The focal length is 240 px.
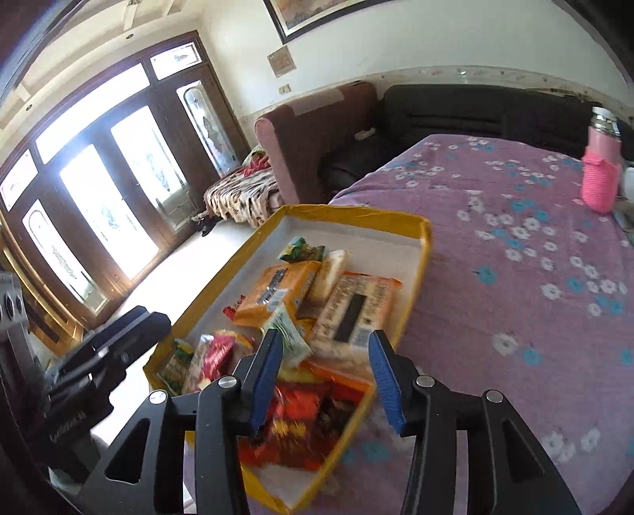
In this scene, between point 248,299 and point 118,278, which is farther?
point 118,278

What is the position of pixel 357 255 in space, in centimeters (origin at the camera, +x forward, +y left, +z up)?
(30.0, -4.2, 2.1)

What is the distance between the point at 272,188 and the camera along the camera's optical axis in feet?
5.23

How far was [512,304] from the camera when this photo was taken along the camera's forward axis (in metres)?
0.19

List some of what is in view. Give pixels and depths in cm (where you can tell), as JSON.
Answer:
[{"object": "pink bottle", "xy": [600, 174]}, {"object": "orange biscuit pack", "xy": [274, 293], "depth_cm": 24.7}, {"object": "yellow-rimmed tray", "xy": [419, 277], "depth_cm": 20.4}]

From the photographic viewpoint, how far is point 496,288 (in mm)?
208

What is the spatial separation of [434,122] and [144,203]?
2869mm

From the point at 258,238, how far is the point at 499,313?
313 millimetres

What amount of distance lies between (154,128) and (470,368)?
10.571 feet

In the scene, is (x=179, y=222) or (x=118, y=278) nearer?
(x=118, y=278)

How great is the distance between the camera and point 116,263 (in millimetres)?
2035

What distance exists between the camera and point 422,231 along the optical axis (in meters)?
0.25

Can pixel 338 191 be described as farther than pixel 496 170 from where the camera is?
Yes

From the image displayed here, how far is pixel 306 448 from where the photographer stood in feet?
0.43

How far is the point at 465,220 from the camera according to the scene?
0.942 feet

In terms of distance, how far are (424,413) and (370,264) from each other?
0.23m

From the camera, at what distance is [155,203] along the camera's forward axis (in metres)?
2.29

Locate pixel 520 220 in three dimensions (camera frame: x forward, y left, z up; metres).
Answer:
(0.248, -0.269, 0.072)
